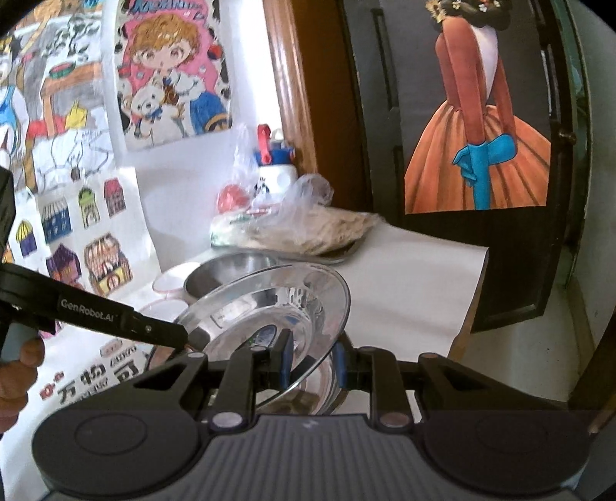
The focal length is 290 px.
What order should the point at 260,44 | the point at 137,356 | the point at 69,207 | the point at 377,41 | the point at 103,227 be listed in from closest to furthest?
the point at 137,356 < the point at 69,207 < the point at 103,227 < the point at 260,44 < the point at 377,41

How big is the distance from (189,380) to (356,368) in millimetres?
56

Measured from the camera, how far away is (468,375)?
0.071 m

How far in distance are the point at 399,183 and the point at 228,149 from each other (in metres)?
0.496

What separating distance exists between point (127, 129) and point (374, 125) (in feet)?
2.036

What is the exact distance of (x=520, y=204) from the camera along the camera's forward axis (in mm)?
795

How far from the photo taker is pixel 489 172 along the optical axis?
2.473 ft

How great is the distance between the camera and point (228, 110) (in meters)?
0.547

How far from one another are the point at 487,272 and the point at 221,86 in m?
1.043

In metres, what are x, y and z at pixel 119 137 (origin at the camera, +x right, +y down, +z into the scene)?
(-0.335, -0.228, 0.376)

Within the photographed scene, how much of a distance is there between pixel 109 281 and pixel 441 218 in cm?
90.4

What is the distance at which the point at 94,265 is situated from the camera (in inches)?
15.21

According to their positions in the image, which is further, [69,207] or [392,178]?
[392,178]

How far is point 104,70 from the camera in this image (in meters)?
0.304

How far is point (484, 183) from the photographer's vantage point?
0.773 metres

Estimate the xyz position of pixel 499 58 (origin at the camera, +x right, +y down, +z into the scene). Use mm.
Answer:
(597, -664, 565)

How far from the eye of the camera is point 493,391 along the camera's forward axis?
60 millimetres

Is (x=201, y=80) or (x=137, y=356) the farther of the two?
(x=201, y=80)

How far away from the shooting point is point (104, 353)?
304mm

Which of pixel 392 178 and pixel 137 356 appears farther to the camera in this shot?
pixel 392 178

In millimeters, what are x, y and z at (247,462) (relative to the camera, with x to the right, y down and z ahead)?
(-12, 35, 42)

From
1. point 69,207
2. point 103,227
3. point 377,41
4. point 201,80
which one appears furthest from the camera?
point 377,41

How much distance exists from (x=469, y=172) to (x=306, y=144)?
0.534 meters
